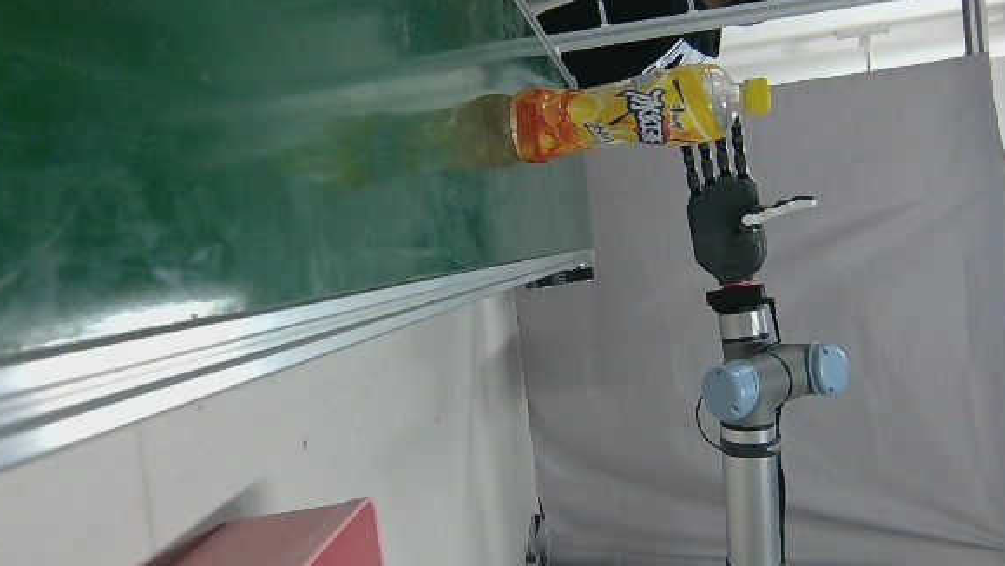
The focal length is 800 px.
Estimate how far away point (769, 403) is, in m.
1.086
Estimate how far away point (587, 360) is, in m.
1.604
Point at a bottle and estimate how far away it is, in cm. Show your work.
Position in the image: (683, 105)
Edge pixels: (636, 78), (644, 144)
Span in the image = √((644 − 636)² + (144 − 78)²) = 66 px
True span ≈ 5.7 cm
Depth = focal length × true span ÷ span in the image = 800 × 5.7 ÷ 66 = 69.1 cm
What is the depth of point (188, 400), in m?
0.196
